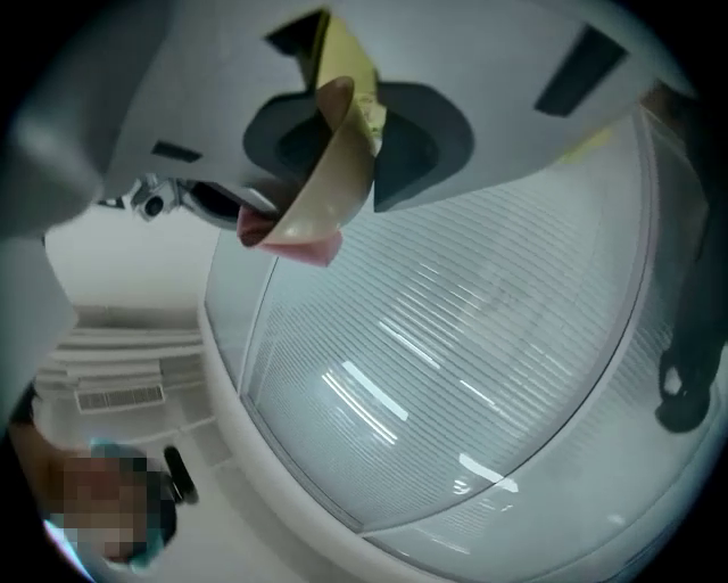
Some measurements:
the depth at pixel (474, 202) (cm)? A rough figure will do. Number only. 35
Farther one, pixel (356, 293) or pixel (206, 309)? pixel (206, 309)
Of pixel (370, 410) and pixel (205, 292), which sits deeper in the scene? pixel (205, 292)
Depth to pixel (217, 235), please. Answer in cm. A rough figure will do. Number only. 117
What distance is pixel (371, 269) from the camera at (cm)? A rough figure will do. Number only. 48
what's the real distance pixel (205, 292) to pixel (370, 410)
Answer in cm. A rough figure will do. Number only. 180
